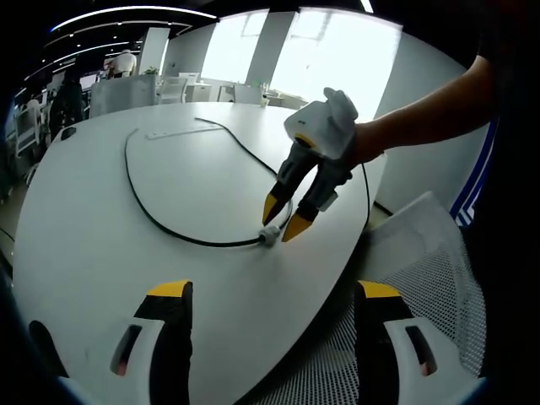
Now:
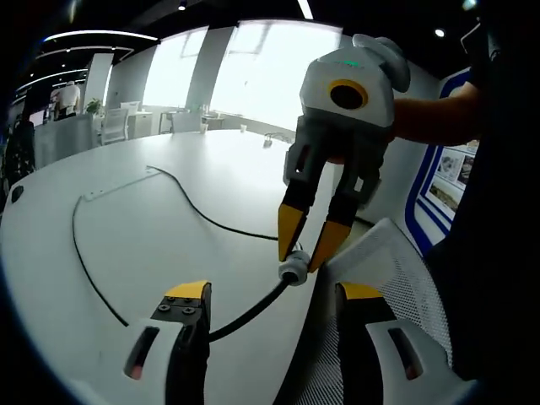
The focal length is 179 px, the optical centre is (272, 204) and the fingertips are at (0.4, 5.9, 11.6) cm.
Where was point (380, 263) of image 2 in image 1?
[421, 236]
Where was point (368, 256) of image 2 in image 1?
[408, 227]
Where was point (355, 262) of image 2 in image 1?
[396, 230]
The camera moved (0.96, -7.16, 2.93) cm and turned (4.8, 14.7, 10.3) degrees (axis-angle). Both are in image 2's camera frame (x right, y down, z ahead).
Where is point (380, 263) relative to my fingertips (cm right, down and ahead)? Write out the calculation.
Same point in image 1: (421, 236)
Lens distortion: too large to triangulate
Depth by eye ≈ 25.1 cm
Right of the camera ≈ 18.3 cm
Down from the camera ≈ 10.1 cm
Offset = (right, down, depth) - fingertips = (18.3, 10.1, 25.1) - (0.4, 5.9, 11.6) = (17.9, 4.2, 13.5) cm
Is that point where the fingertips would close? no
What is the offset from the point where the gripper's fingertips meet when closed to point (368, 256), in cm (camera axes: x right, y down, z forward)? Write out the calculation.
Same point in image 1: (408, 227)
Lens distortion: too large to triangulate
Depth by eye ≈ 28.8 cm
Right of the camera ≈ 17.7 cm
Down from the camera ≈ 9.8 cm
Offset = (right, down, depth) - fingertips = (17.7, 9.8, 28.8) - (0.4, 5.9, 11.6) = (17.3, 3.9, 17.2) cm
Is that point where the fingertips would close? no
